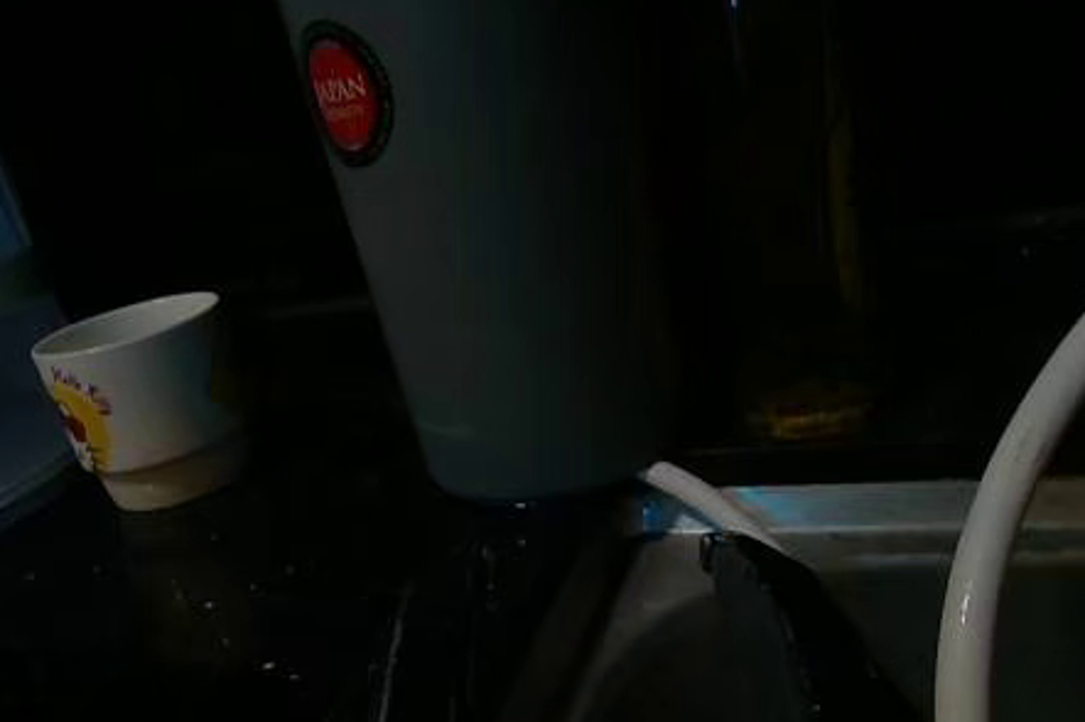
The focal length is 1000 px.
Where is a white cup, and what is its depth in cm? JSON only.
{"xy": [128, 374], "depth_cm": 43.6}
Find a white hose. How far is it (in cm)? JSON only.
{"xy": [963, 669], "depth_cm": 21.7}
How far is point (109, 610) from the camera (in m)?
0.388
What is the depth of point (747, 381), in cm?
41.3
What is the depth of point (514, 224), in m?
0.345
